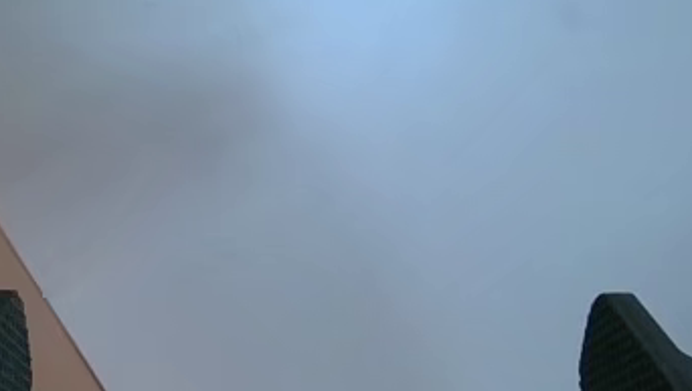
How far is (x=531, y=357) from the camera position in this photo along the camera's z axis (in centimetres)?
50.1

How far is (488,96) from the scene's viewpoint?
17.02 inches

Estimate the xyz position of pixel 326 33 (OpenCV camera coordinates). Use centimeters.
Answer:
(-1.0, -7.2, 40.7)

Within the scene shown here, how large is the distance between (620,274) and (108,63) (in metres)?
0.29

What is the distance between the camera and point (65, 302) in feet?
1.42

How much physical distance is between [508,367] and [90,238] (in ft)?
0.80

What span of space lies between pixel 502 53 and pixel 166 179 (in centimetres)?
16.7

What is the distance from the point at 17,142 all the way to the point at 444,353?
25.1cm

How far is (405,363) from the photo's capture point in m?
0.49

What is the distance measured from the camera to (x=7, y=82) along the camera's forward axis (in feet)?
1.25

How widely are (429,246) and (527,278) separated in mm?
59

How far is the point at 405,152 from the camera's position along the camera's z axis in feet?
1.43

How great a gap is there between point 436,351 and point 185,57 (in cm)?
21.2

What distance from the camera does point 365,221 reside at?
0.45 metres

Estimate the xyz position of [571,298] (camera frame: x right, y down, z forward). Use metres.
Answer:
(0.121, 0.057, 0.490)

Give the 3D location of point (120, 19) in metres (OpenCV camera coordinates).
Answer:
(-0.098, -0.076, 0.380)

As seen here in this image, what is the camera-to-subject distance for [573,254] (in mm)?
478

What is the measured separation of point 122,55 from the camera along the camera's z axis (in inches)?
15.23
